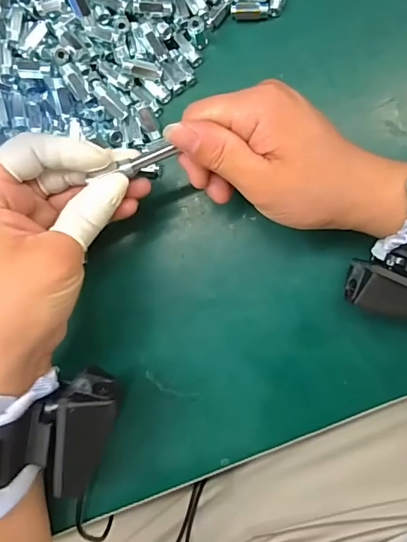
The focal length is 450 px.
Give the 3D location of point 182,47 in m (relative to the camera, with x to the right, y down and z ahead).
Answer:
(-0.015, -0.162, 0.309)

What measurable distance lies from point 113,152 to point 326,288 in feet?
0.534

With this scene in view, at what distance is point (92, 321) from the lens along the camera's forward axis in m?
0.338

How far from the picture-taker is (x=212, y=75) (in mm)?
318

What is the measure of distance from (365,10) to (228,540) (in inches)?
18.83

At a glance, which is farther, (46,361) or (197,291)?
(197,291)

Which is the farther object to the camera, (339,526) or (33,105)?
(339,526)

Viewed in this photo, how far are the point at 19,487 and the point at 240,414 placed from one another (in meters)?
0.134

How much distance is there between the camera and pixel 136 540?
18.98 inches

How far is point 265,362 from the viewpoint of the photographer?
31.5 cm

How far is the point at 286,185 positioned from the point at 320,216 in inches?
1.09

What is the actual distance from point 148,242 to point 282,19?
0.192 m

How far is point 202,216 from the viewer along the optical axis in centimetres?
31.9

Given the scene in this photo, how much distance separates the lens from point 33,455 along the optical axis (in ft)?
0.887

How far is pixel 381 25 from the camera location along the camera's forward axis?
30.3cm

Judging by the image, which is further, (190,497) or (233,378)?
(190,497)

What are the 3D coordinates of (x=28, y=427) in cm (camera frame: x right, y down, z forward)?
(-9.3, 8.1, 26.3)

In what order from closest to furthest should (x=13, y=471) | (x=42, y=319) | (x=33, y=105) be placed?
(x=42, y=319)
(x=13, y=471)
(x=33, y=105)

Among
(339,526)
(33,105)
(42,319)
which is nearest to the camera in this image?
(42,319)

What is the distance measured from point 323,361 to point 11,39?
0.307 metres

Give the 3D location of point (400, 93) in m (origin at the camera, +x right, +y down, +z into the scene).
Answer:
(0.141, -0.126, 0.302)

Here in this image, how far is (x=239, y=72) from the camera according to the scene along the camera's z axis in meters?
0.318

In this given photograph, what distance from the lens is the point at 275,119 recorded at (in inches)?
8.99
